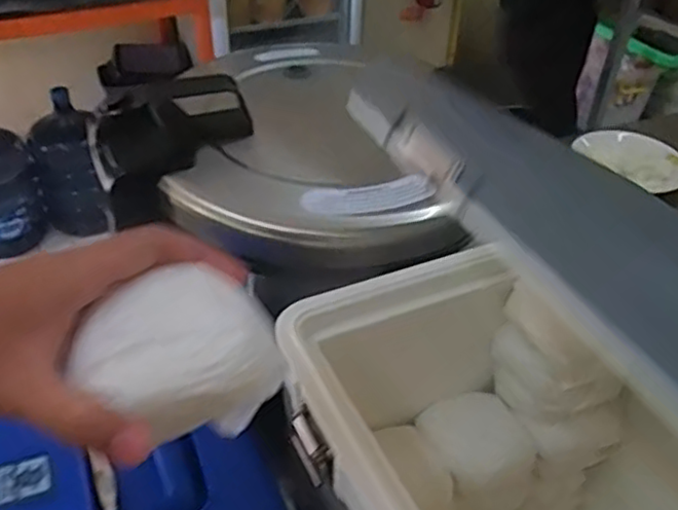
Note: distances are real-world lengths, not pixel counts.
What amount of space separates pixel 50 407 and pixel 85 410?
1.4cm

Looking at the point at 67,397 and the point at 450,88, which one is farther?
the point at 450,88

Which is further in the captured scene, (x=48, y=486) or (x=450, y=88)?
(x=450, y=88)

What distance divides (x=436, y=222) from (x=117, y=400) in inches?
14.84

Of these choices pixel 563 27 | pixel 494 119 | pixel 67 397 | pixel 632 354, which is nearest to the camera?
pixel 67 397

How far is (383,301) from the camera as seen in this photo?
525mm

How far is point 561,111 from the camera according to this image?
217.6 cm

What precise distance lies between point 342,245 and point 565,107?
1800mm

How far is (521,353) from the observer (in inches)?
21.70

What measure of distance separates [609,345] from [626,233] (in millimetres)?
92

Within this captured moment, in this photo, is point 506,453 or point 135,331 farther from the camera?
point 506,453

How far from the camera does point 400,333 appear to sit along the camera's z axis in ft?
1.733

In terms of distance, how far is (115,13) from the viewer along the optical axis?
2218 mm

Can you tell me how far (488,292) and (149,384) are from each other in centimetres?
33.4

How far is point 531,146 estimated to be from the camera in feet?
1.879

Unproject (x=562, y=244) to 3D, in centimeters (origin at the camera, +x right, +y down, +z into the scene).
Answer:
(18.6, -0.9, 56.8)

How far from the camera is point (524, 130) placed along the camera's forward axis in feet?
1.878

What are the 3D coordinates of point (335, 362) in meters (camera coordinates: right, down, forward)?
(-0.003, 0.080, 0.508)

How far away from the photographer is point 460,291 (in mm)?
545

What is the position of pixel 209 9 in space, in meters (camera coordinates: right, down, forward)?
(-0.440, -0.830, 2.310)

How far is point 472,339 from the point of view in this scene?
57.0 centimetres

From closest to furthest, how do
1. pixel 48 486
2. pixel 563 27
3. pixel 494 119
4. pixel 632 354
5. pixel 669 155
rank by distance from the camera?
pixel 48 486 → pixel 632 354 → pixel 494 119 → pixel 669 155 → pixel 563 27

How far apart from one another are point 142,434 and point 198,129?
1.425 ft
